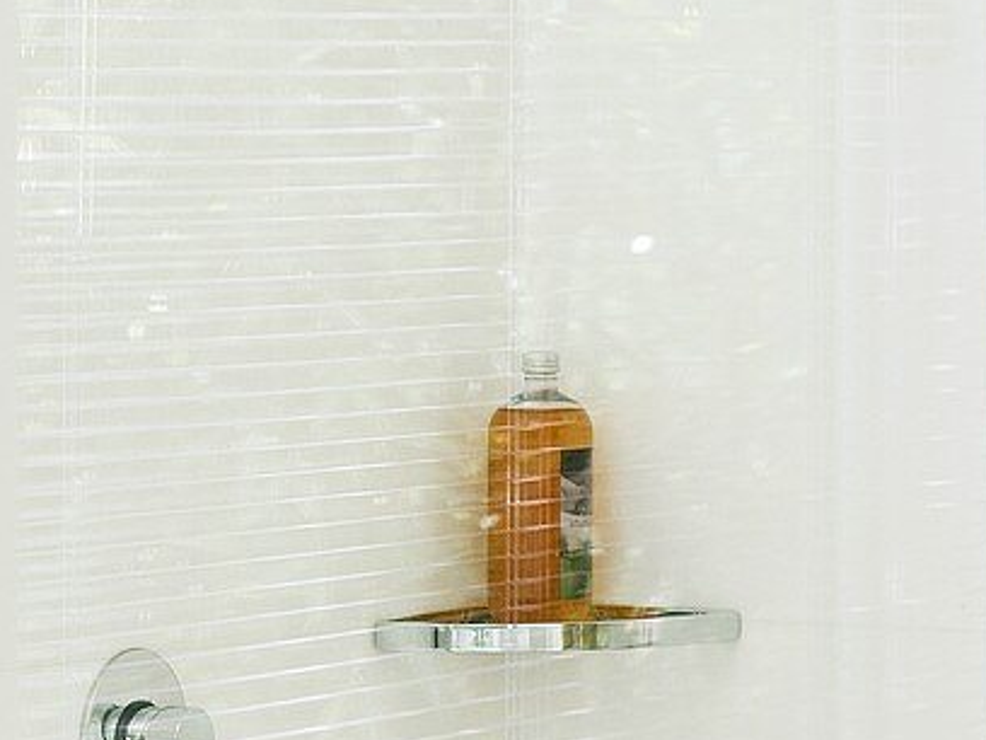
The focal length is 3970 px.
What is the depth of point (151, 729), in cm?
268.6
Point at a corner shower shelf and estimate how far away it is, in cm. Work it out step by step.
Pixel: (559, 629)
Endpoints: (375, 634), (740, 625)
Size in the image = √((740 - 375)² + (634 - 625)²) = 365 px
Actual size ≈ 24.1 cm
Distance = focal length · actual size / size in the image = 3970 · 24.1 / 365 = 262.1 cm
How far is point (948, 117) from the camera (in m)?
2.665
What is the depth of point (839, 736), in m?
2.670
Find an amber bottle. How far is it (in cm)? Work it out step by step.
Pixel: (537, 499)
Endpoints: (532, 620), (544, 356)
Size in the image = √((544 - 532)² + (620 - 356)²) = 264 px
Actual size ≈ 17.5 cm
Distance = focal length · actual size / size in the image = 3970 · 17.5 / 264 = 263.2 cm
